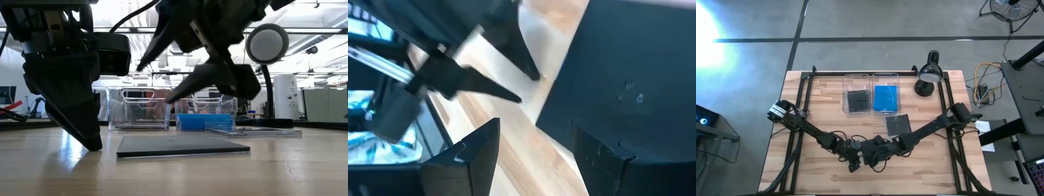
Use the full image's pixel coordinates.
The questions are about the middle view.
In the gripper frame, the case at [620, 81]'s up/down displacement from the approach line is 2.0 centimetres up.
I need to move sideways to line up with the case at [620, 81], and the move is 6.7 centimetres to the right.
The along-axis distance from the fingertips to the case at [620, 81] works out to 3.8 centimetres.
